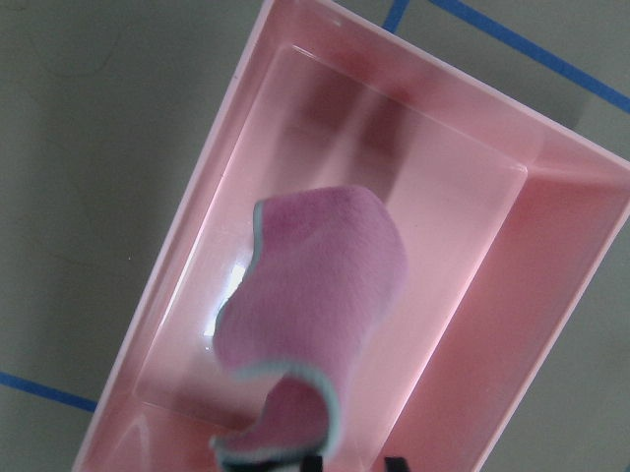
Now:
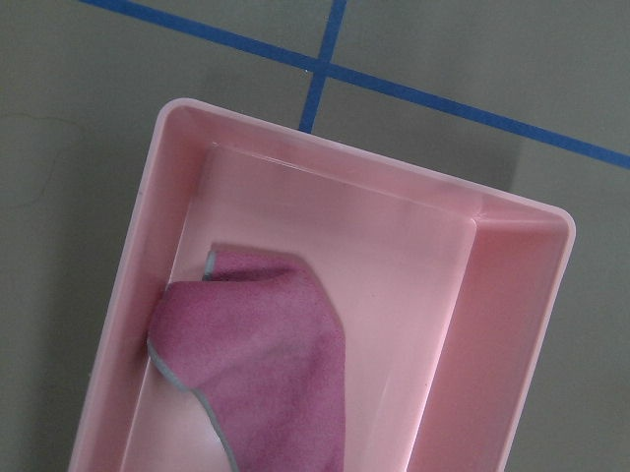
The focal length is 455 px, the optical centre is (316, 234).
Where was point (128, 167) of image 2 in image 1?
[195, 54]
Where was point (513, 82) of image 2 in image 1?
[595, 34]
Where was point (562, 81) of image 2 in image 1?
out of view
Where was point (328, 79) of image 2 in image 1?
out of view
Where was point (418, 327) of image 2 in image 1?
[451, 263]
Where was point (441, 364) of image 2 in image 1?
[465, 300]
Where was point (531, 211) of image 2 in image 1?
[602, 164]
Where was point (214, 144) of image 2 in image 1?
[288, 44]
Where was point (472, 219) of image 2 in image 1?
[525, 167]
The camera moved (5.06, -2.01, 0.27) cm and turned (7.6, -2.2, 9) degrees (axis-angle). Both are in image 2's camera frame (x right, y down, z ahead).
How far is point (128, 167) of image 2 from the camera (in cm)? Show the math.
Same point in image 1: (195, 54)
Lens distortion: small
Without the rotation = (195, 54) rotated by (-7.6, 2.2, -9) degrees = (197, 140)
Shift in x = 197 - 128 = 69 px
Pixels from centre = 197 - 316 = -119 px
Depth = (focal length * move right - pixels from centre * move ahead) / shift = (455 * 5.06 - (-119) * 0.27) / 69 = (2302.3 - (-32.13)) / 69 = 2334.43 / 69 = 33.8 cm
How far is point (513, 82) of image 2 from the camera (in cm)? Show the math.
Same point in image 1: (595, 34)
Lens distortion: small
Without the rotation = (595, 34) rotated by (-7.6, 2.2, -9) degrees = (574, 58)
Shift in x = 574 - 513 = 61 px
Pixels from centre = 574 - 316 = 258 px
Depth = (focal length * move right - pixels from centre * move ahead) / shift = (455 * 5.06 - 258 * 0.27) / 61 = (2302.3 - 69.66) / 61 = 2232.64 / 61 = 36.6 cm
